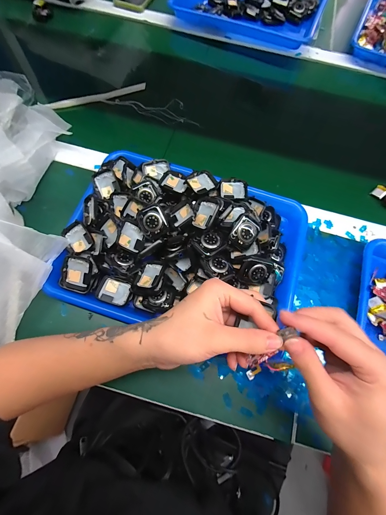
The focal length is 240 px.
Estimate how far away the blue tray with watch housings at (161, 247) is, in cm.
33.4
